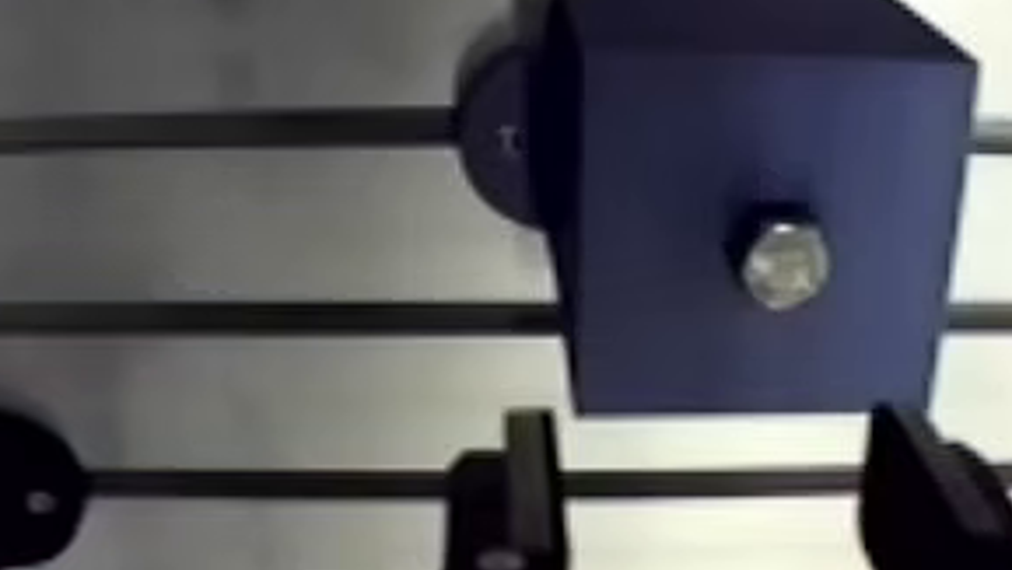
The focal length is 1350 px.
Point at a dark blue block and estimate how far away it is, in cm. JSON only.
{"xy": [744, 99], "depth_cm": 23.6}
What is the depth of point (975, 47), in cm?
30.2
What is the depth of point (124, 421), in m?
0.35
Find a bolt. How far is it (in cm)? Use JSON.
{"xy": [786, 253], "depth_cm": 24.2}
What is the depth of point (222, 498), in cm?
35.9
